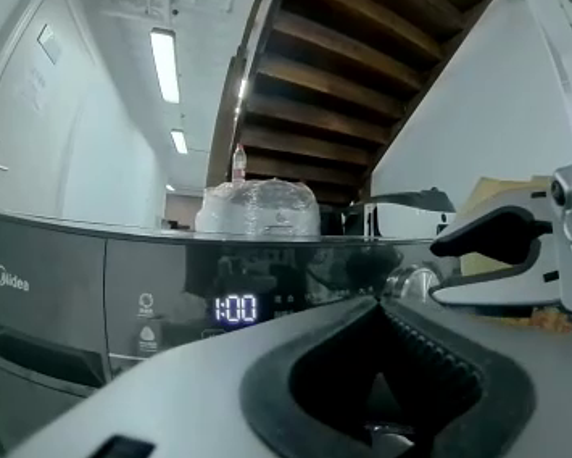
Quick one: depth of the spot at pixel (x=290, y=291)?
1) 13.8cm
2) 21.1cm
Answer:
2) 21.1cm
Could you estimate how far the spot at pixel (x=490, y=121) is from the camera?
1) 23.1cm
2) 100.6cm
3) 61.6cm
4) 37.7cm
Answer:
2) 100.6cm
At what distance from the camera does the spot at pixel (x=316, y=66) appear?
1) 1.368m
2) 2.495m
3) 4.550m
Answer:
1) 1.368m
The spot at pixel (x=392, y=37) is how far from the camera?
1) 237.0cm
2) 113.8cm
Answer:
2) 113.8cm
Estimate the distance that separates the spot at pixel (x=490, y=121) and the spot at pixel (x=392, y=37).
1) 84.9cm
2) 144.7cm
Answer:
1) 84.9cm
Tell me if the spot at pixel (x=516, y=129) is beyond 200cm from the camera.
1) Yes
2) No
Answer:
2) No
